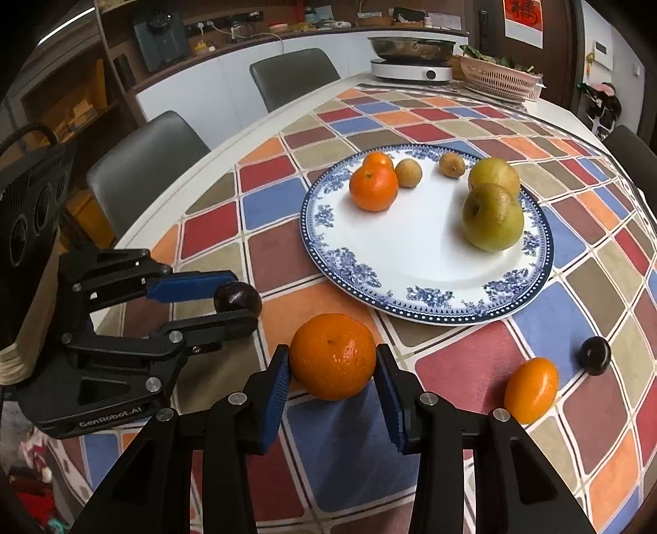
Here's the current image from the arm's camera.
- the spot at <172, 114> further than 130 centimetres from cam
(yes/no)
- no
- Estimate, in the real 3D scene, the distance from the spot at <274, 316> to the spot at <377, 209>. [cm] Reply in plain English.
- The spot at <274, 316> and the spot at <377, 209> sit about 11.4 centimetres from each other.
- Let me know the depth of the spot at <309, 313>. [cm] Reply in plain English.
- The camera's distance to the spot at <309, 313> comes out to 16.3 centimetres.
- depth from camera for the spot at <139, 259>
[cm] Reply in plain English.
- The spot at <139, 259> sits 12.7 centimetres from the camera.
- Checking: how far is the spot at <274, 316> from my camera right now in cm? Reply in plain English.
- The distance from the camera to the spot at <274, 316> is 16.6 centimetres.
